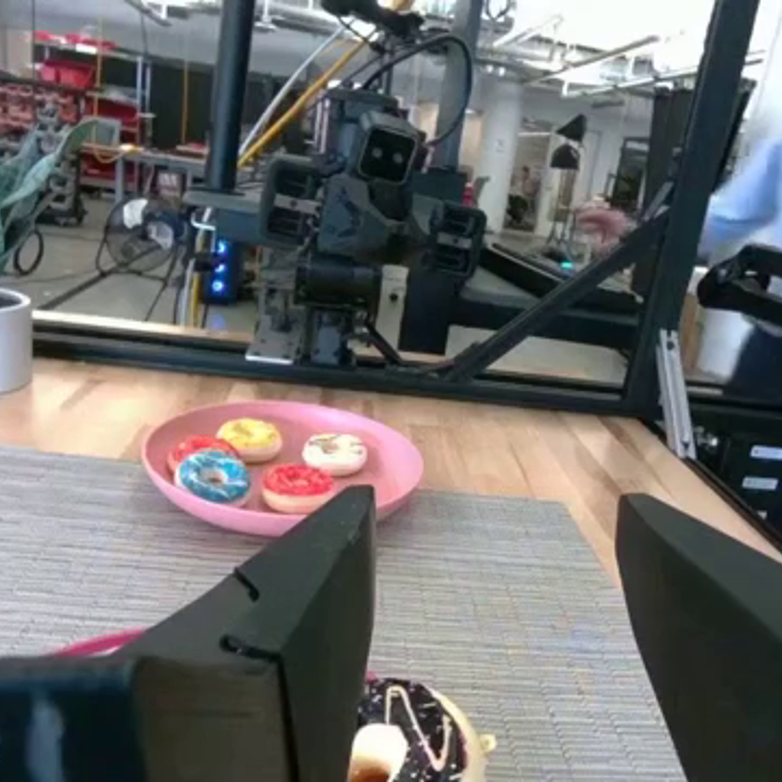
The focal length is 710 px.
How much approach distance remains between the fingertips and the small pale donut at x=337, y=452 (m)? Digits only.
0.398

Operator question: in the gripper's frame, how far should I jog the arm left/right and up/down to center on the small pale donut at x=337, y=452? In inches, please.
left 3.6 and down 6.6

